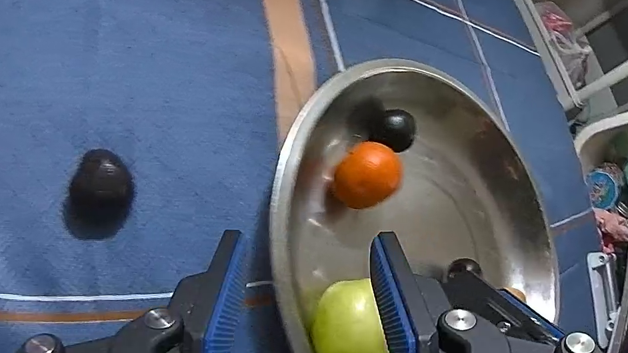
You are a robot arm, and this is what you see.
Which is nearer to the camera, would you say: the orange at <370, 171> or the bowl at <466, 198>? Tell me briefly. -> The orange sits closer.
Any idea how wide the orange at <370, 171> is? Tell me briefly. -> Just about 36 millimeters.
